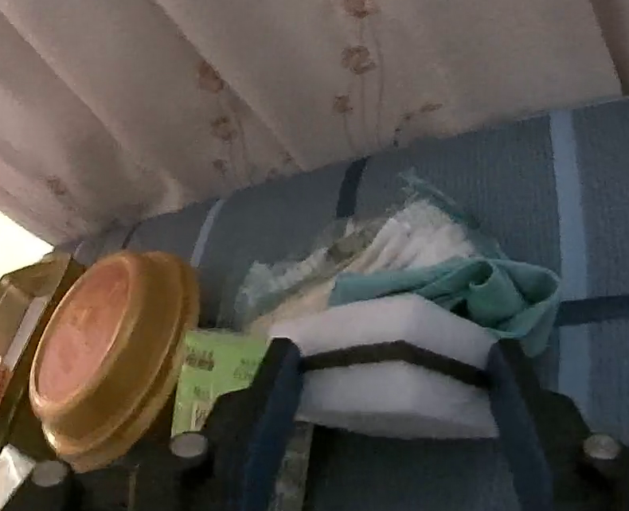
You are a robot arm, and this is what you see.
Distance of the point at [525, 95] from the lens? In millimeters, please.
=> The depth is 197 mm.
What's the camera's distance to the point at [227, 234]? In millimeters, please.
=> 287 mm.
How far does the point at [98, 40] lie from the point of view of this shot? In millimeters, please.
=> Roughly 233 mm.
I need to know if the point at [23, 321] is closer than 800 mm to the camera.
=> yes
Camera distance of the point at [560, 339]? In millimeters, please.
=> Estimated at 138 mm.
